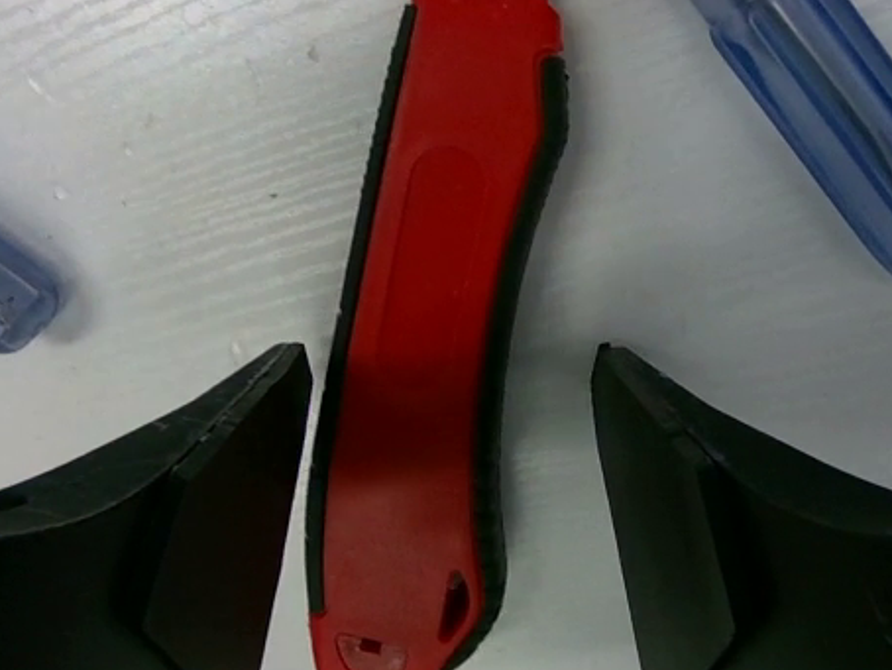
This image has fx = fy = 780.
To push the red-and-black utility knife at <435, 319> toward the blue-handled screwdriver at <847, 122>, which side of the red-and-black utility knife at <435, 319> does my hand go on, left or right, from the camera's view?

left

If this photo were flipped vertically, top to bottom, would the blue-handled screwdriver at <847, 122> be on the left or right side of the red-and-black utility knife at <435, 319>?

right

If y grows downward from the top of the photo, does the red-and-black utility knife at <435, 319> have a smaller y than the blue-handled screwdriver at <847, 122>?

no

